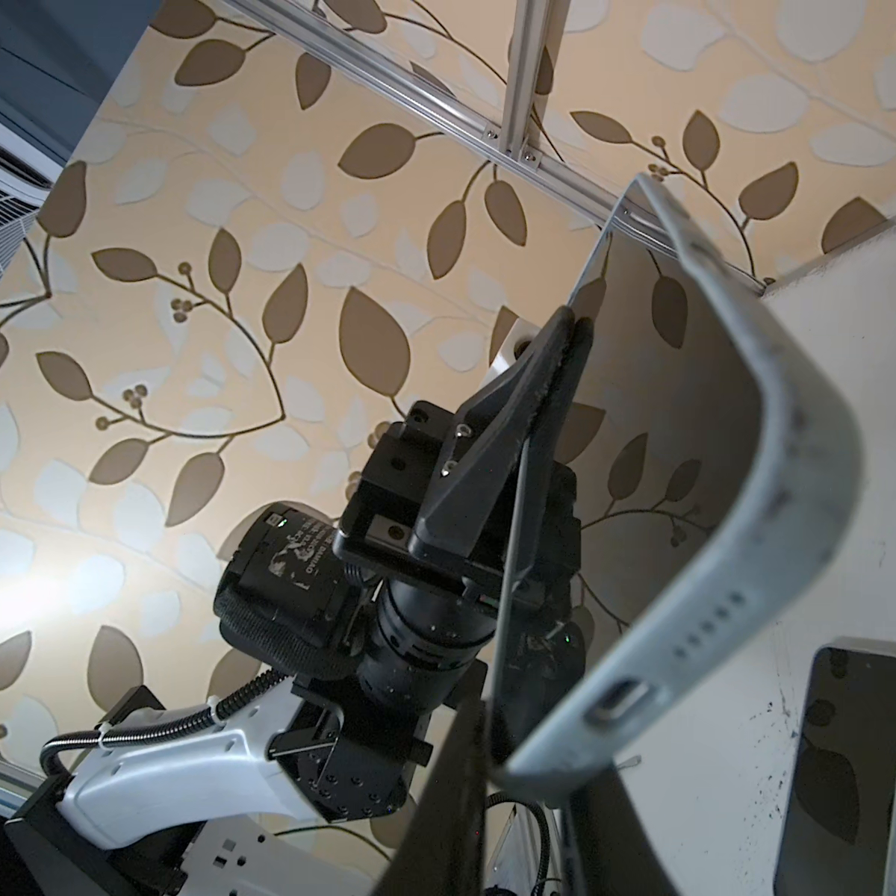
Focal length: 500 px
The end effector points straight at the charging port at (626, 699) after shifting 0.5 in to the right and 1.4 in up.
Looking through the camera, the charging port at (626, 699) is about 2.3 in away.
